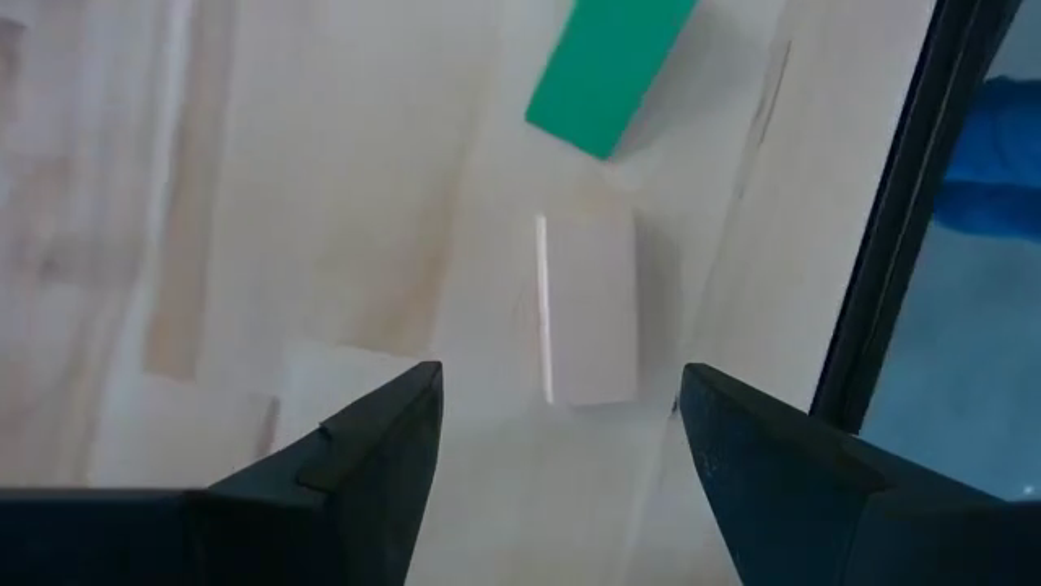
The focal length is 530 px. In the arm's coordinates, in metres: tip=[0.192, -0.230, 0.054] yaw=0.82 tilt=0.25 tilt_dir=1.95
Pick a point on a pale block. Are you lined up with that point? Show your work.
Pale block: pixel (588, 310)
Spot straight below the gripper: (529, 323)
Gap right in the picture: about 0.021 m
Gap up in the picture: about 0.005 m
Picture right, in the arm's axes = (cos(yaw), sin(yaw)) = (cos(0.82), sin(0.82)) = (0.682, 0.731)
Picture up, in the arm's axes = (-sin(yaw), cos(yaw)) = (-0.731, 0.682)
Move = gap right * picture right + gap up * picture up = 0.021 * (0.682, 0.731) + 0.005 * (-0.731, 0.682) = (0.011, 0.019) m
Goal = tip + move = (0.192, -0.230) + (0.011, 0.019) = (0.203, -0.211) m
Distance to move = sqrt(0.011^2 + 0.019^2) = 0.022 m
Lined up (within 0.02 m)? 0.022 >= 0.02, so no
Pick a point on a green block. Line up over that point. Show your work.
Green block: pixel (610, 74)
Spot straight below the gripper: (529, 323)
Gap right in the picture: about 0.024 m
Gap up in the picture: about 0.081 m
Picture right, in the arm's axes = (cos(yaw), sin(yaw)) = (cos(0.82), sin(0.82)) = (0.682, 0.731)
Picture up, in the arm's axes = (-sin(yaw), cos(yaw)) = (-0.731, 0.682)
Move = gap right * picture right + gap up * picture up = 0.024 * (0.682, 0.731) + 0.081 * (-0.731, 0.682) = (-0.043, 0.073) m
Goal = tip + move = (0.192, -0.230) + (-0.043, 0.073) = (0.149, -0.157) m
Distance to move = sqrt((-0.043)^2 + 0.073^2) = 0.085 m
Lined up before the move (within 0.02 m)? 0.085 >= 0.02, so no
